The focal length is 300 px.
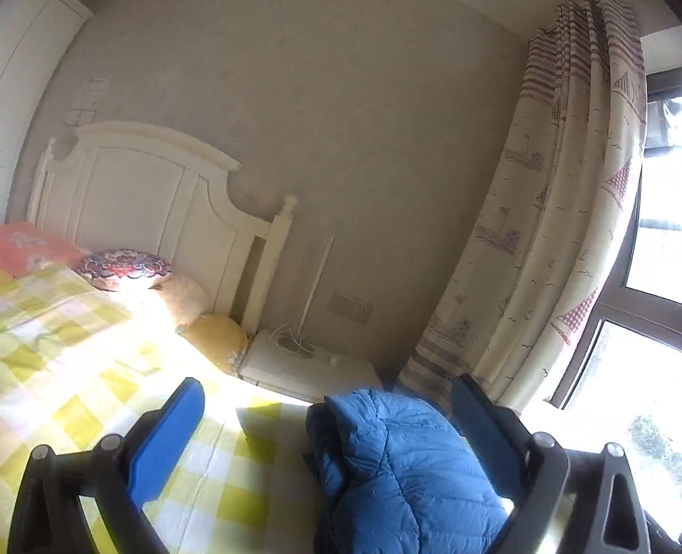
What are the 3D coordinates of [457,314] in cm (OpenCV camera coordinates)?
(41.0, 12.7, 98.4)

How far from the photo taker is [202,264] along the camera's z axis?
3.709 feet

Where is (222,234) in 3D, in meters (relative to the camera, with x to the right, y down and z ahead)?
(-0.473, -0.175, 1.122)

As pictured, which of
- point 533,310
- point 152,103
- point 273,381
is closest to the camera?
point 533,310

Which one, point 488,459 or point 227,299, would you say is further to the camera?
point 227,299

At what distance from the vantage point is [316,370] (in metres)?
1.010

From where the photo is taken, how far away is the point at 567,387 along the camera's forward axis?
81.9 centimetres

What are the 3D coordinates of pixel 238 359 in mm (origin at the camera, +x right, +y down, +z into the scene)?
(-335, 268, 910)

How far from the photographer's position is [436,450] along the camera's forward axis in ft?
1.035

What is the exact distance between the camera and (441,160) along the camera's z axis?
1.188m

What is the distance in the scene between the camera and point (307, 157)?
3.775 ft

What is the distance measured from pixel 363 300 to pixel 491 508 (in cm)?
103.6

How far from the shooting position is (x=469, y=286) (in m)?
0.988

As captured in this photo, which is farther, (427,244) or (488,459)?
(427,244)

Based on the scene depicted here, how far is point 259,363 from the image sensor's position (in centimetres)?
90.7

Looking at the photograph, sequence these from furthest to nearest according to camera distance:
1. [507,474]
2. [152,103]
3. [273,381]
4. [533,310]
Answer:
[152,103]
[273,381]
[533,310]
[507,474]

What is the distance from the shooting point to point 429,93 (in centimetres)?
114.0

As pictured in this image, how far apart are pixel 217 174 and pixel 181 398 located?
118.1 centimetres

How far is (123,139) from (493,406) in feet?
5.076

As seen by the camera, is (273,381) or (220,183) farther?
(220,183)

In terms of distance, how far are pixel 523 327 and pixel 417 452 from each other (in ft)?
1.868

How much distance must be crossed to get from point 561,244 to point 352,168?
0.839 meters

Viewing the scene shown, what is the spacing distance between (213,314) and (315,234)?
53.6 cm
